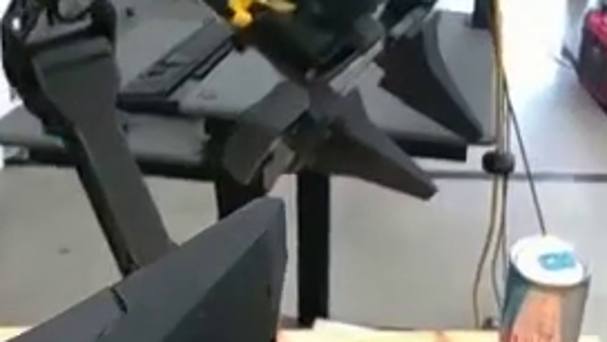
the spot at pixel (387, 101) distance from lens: 1.05 metres
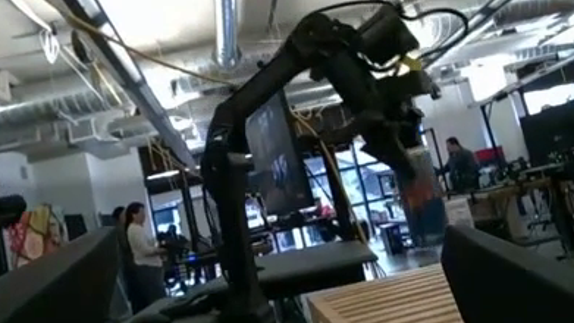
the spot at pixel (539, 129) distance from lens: 4.85 metres
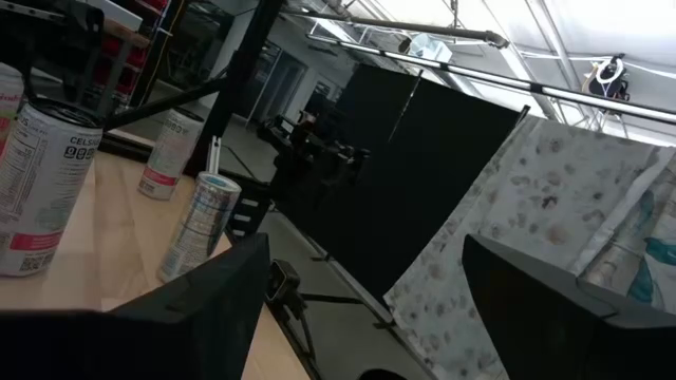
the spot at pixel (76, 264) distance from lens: 0.36 metres
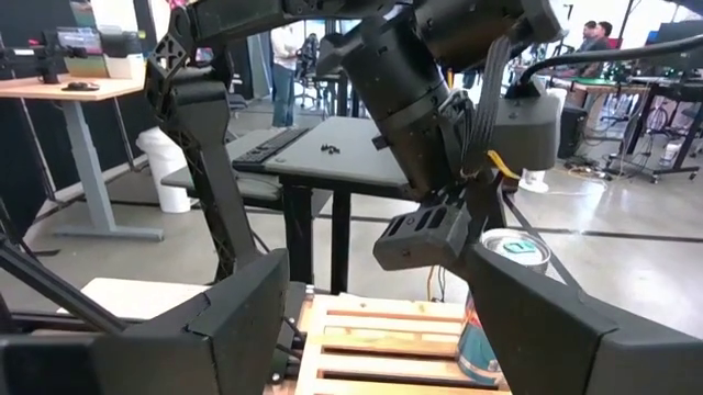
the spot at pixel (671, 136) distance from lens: 3.93 metres
